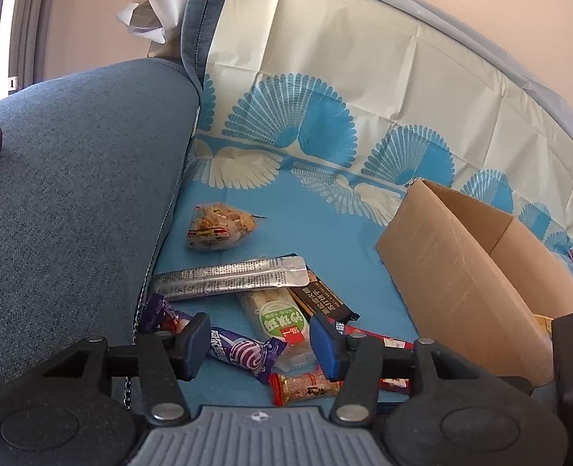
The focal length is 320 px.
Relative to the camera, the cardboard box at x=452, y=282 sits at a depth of 32.0 centimeters.
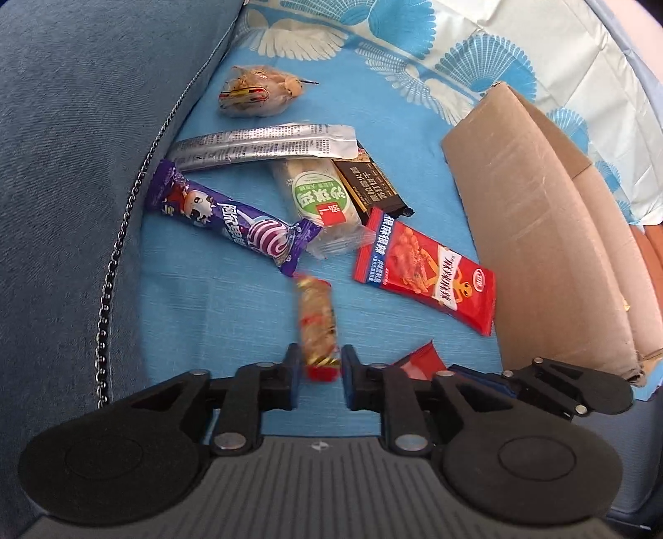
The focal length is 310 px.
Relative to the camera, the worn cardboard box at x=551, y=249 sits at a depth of 21.5 centimeters.
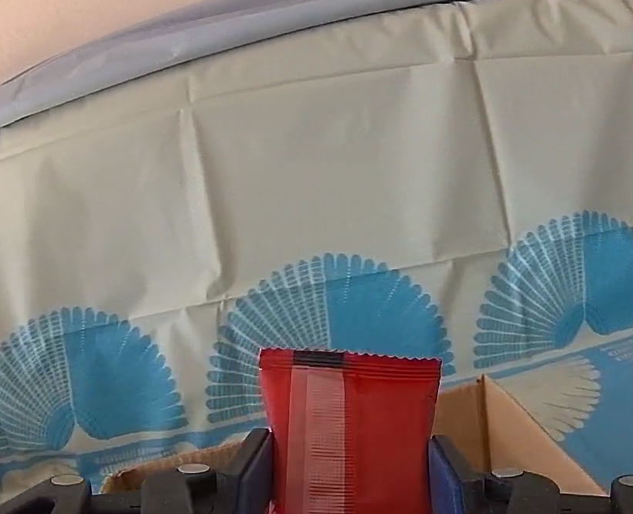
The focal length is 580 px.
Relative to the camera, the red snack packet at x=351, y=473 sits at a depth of 13.2 centimeters.
